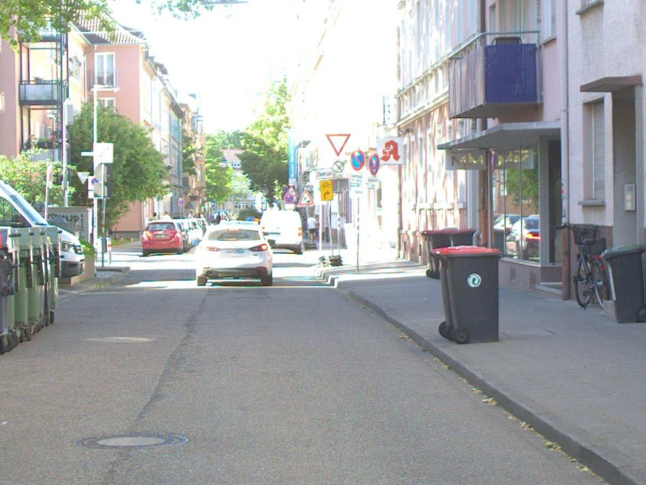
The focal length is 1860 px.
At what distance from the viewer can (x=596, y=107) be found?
27.3m

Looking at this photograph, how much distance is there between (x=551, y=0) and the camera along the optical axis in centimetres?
3178

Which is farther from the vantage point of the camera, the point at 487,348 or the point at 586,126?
the point at 586,126

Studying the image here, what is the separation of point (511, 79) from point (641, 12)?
6.66 metres

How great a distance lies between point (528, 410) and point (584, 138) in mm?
14071

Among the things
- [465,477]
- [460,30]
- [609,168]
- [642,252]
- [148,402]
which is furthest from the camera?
[460,30]

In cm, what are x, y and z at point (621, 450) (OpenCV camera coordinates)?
(184, 127, 1158)

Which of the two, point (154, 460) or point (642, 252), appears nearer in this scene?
point (154, 460)

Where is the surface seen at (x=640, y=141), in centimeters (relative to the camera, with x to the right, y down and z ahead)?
(414, -130, 2450)

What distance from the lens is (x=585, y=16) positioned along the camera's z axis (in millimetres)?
28167

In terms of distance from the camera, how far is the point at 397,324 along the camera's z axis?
2629cm

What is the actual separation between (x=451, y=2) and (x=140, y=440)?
119 ft

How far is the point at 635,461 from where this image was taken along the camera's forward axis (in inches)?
437

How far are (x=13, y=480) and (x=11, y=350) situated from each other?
10.2 m

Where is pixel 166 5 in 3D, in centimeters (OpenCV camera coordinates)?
(-458, -692, 5466)

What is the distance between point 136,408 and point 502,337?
709 cm

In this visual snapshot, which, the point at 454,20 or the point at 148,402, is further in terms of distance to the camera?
the point at 454,20

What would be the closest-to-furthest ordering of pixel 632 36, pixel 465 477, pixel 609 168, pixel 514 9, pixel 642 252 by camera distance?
pixel 465 477 → pixel 642 252 → pixel 632 36 → pixel 609 168 → pixel 514 9

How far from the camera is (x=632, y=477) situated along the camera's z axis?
10.6 meters

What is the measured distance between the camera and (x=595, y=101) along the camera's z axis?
27.5m

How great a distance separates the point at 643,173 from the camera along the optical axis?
24.5 m

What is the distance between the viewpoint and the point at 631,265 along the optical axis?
2256 centimetres

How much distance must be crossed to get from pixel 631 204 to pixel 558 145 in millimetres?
6697
